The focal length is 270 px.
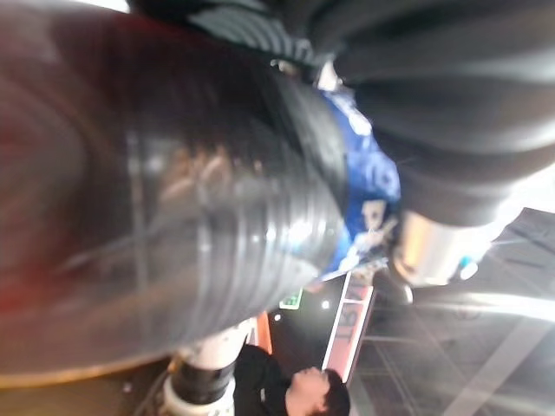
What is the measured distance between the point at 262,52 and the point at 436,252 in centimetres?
7.5

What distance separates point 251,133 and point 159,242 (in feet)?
0.105

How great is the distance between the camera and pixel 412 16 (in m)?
0.048

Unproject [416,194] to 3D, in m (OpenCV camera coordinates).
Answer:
(0.033, -0.008, 0.069)

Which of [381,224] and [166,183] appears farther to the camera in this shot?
[381,224]

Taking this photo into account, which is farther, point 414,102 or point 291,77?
point 291,77

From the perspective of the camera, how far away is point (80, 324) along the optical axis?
0.052m

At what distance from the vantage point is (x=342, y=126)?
0.085 meters

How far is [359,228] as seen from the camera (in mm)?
89

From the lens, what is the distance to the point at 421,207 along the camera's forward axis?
71 mm

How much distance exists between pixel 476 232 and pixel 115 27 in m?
0.096

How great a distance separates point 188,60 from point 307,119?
0.106 ft

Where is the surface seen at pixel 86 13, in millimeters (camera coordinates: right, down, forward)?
(-40, -43, 55)

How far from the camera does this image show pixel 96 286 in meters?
0.052

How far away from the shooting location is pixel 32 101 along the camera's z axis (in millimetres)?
48

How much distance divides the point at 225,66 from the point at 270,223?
0.039 metres

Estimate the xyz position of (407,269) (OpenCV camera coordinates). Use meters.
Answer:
(0.042, 0.015, 0.093)

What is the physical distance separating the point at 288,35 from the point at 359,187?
0.150ft

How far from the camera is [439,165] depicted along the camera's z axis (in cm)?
6.3

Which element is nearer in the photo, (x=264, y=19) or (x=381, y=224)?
(x=264, y=19)

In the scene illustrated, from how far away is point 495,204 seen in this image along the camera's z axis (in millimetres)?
61
